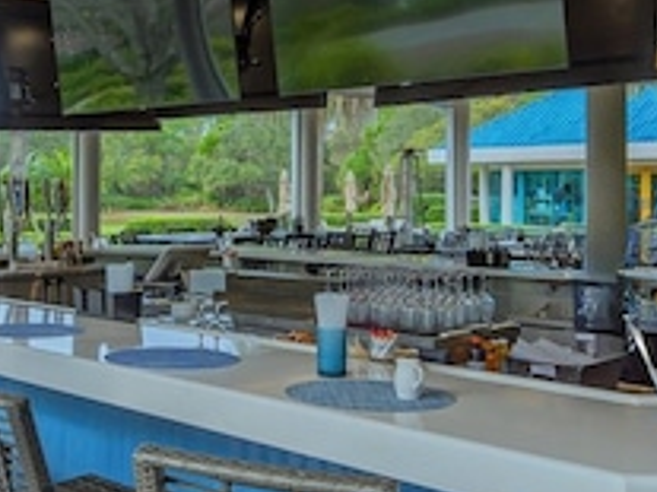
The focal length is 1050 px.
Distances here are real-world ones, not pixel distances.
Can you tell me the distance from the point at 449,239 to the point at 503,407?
31.2ft

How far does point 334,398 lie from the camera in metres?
2.53

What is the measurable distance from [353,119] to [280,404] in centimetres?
277

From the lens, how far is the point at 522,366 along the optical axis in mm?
3624

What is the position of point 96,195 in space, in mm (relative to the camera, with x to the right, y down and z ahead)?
(-2659, -580, 11820)

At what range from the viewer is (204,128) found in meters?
14.7

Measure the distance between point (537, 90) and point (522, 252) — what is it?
7.17 m

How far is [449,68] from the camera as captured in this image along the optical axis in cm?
382

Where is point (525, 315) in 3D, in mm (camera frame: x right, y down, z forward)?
(932, 335, 5507)

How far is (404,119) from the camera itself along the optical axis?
810 inches

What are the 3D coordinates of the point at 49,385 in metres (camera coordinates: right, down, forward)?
(-0.84, 0.42, 3.10)

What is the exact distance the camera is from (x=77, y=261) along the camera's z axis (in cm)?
782

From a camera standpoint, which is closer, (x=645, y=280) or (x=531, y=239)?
(x=645, y=280)

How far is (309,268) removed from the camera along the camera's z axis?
22.0ft

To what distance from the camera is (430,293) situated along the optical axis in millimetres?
4397

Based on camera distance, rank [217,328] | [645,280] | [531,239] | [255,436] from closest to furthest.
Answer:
[255,436] < [217,328] < [645,280] < [531,239]

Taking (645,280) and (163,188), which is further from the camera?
(163,188)

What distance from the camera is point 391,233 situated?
11.6m

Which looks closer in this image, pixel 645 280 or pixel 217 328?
pixel 217 328

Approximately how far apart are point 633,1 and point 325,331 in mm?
1673

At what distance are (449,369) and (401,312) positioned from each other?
1.15 meters

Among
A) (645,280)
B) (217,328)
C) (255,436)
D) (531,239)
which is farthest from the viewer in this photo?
(531,239)

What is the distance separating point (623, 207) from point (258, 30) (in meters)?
5.40
